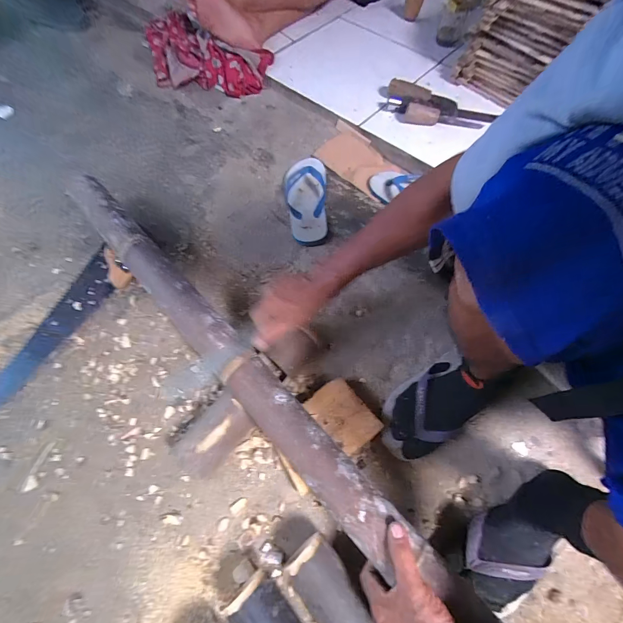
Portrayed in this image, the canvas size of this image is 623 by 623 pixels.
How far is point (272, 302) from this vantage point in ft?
1.58

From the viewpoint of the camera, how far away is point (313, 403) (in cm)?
54.3

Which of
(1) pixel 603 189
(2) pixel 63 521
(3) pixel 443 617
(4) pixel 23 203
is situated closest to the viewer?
(1) pixel 603 189

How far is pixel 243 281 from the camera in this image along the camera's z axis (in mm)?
694

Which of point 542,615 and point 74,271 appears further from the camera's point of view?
point 74,271

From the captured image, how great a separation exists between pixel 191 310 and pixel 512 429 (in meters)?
0.60

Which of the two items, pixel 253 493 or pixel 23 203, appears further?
pixel 23 203

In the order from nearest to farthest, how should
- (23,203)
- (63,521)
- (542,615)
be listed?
(542,615) < (63,521) < (23,203)

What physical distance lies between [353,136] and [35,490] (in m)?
0.98

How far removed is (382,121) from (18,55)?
114.4 centimetres

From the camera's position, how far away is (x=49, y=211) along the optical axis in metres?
0.76

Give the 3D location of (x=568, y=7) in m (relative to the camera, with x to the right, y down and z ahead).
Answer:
(0.524, -0.619, 0.650)

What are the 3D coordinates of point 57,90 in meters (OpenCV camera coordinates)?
(-0.746, -0.649, 0.938)

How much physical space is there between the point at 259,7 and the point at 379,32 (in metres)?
0.37

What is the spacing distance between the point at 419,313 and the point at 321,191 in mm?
376

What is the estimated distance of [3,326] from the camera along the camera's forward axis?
634 millimetres

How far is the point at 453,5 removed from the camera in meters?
0.88

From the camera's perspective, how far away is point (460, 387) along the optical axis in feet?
1.85

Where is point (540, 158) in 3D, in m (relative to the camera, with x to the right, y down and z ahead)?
(0.133, -0.089, 0.185)

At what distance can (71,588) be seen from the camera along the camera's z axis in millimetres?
464

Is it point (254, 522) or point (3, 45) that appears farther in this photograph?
point (3, 45)

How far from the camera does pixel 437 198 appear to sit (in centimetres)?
38.7

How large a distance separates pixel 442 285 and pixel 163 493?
651mm
